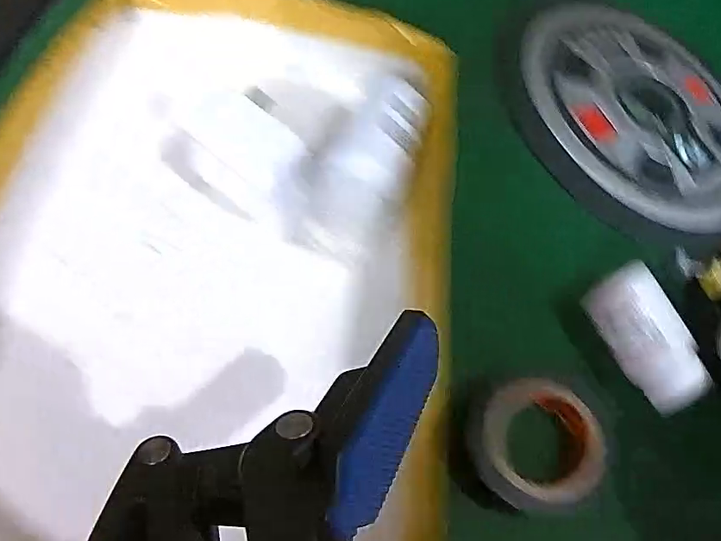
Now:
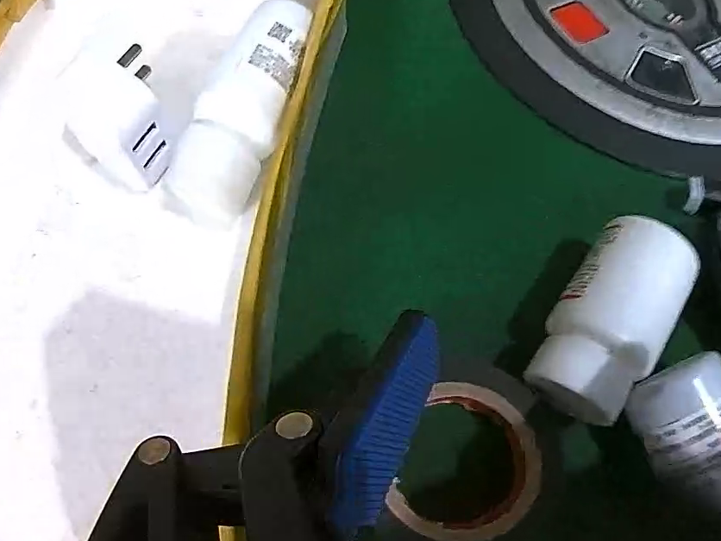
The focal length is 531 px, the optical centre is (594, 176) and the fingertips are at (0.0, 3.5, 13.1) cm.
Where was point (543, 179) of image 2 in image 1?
[577, 244]
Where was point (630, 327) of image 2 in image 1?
[647, 355]
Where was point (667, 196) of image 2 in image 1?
[661, 262]
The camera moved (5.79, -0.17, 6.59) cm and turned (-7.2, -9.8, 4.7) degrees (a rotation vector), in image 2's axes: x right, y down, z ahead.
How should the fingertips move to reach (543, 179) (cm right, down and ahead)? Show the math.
Same point in image 1: (577, 244)
Lens distortion: small
Without the rotation = (577, 244) rotated by (7.2, 9.8, -4.7) degrees = (671, 175)
Parallax in x = 671 − 543 = 128 px
Pixels from centre = 671 − 594 = 77 px
Depth = (focal length × move right − pixels from centre × move ahead) / parallax = (531 × 5.79 − 77 × 6.59) / 128 = (3074.49 − 507.43) / 128 = 2567.06 / 128 = 20.1 cm
Right of the camera = (x − centre x) × depth / focal length = (543 − 594) × 20.1 / 531 = -1.9 cm
Down from the camera = (y − centre y) × depth / focal length = (179 − 176) × 20.1 / 531 = 0.1 cm
From the fingertips = (right, down, depth) − fingertips = (-1.9, 0.1, 20.1) − (0.0, 3.5, 13.1) = (-1.9, -3.4, 7.0) cm
Between the fingers? no
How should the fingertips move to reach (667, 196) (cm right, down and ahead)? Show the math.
Same point in image 1: (661, 262)
Lens distortion: small
Without the rotation = (661, 262) rotated by (7.2, 9.8, -4.7) degrees = (759, 187)
Parallax in x = 759 − 667 = 92 px
Pixels from centre = 759 − 594 = 165 px
Depth = (focal length × move right − pixels from centre × move ahead) / parallax = (531 × 5.79 − 165 × 6.59) / 92 = (3074.49 − 1087.35) / 92 = 1987.14 / 92 = 21.6 cm
Right of the camera = (x − centre x) × depth / focal length = (667 − 594) × 21.6 / 531 = 3.0 cm
Down from the camera = (y − centre y) × depth / focal length = (196 − 176) × 21.6 / 531 = 0.8 cm
From the fingertips = (right, down, depth) − fingertips = (3.0, 0.8, 21.6) − (0.0, 3.5, 13.1) = (3.0, -2.7, 8.5) cm
Between the fingers? no
